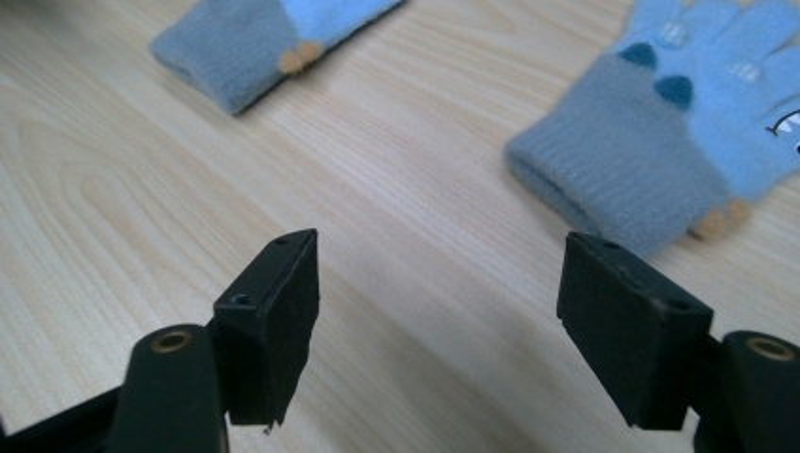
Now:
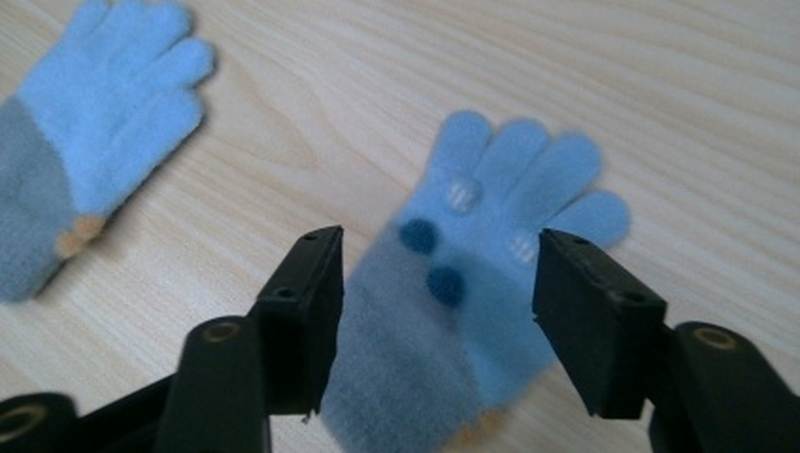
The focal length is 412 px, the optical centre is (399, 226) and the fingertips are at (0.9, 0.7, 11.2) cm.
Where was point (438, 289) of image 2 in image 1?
[668, 92]
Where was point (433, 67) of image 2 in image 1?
out of view
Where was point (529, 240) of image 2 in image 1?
[749, 65]
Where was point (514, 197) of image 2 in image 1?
[722, 40]
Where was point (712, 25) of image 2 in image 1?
out of view
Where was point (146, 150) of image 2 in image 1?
[362, 6]
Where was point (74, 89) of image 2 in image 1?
out of view
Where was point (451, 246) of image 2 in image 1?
[671, 68]
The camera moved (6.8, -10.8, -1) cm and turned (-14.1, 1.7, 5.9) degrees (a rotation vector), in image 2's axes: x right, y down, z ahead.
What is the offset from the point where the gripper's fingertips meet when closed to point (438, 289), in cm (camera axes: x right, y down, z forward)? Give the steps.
In image 1: (668, 92)
Lens distortion: small
Without the rotation = (668, 92) rotated by (14.1, -1.7, -5.9) degrees = (662, -59)
Shift in y = -59 - 289 = -348 px
Pixels from centre = -59 - 226 = -285 px
Depth = (focal length * move down - pixels from centre * move ahead) / shift = (412 * (-10.8) - (-285) * (-1)) / (-348) = (-4449.6 - 285) / (-348) = -4734.6 / (-348) = 13.6 cm
Right of the camera = (x - centre x) * depth / focal length = (438 - 399) * 13.6 / 412 = 1.3 cm
Down from the camera = (y - centre y) * depth / focal length = (289 - 226) * 13.6 / 412 = 2.1 cm
Offset = (right, down, depth) - fingertips = (1.3, 2.1, 13.6) - (0.9, 0.7, 11.2) = (0.4, 1.4, 2.4) cm
Would the fingertips close on that exact spot? no
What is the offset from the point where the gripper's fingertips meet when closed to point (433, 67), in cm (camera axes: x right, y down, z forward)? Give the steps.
In image 1: out of view, so can't triangulate
Depth by eye ~ 16.9 cm
Right of the camera = (x - centre x) * depth / focal length = (433 - 399) * 16.9 / 412 = 1.4 cm
Down from the camera = (y - centre y) * depth / focal length = (67 - 226) * 16.9 / 412 = -6.5 cm
Offset = (right, down, depth) - fingertips = (1.4, -6.5, 16.9) - (0.9, 0.7, 11.2) = (0.5, -7.2, 5.7) cm
Would the fingertips close on that exact spot? no
